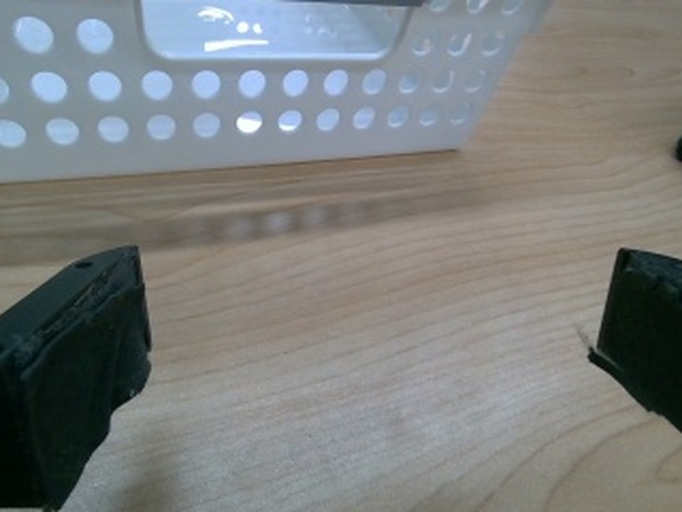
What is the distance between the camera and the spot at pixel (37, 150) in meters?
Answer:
0.146
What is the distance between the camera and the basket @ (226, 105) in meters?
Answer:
0.156
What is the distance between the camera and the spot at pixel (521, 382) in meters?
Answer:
0.138
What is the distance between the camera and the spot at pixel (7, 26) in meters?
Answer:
0.116
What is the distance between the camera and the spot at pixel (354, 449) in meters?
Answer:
0.116
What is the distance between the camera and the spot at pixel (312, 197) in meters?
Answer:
0.176
